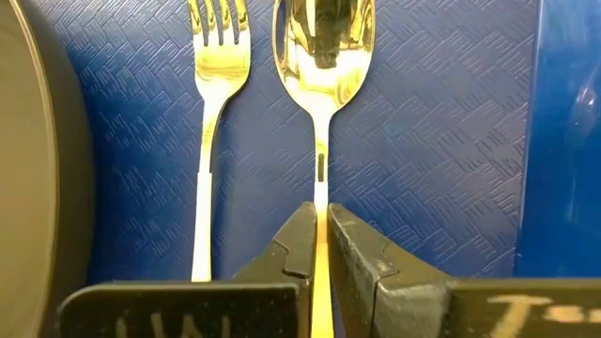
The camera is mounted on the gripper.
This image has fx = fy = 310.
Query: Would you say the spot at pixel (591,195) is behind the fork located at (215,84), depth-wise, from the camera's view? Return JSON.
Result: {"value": false}
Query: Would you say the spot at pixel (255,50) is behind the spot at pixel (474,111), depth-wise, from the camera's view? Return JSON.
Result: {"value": true}
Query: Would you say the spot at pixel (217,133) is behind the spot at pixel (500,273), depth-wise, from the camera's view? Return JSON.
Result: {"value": true}
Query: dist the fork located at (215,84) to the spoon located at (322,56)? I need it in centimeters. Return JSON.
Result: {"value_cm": 4.7}
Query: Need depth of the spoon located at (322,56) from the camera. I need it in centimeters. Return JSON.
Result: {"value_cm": 11.5}
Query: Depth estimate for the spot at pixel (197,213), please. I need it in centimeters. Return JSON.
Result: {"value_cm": 12.9}
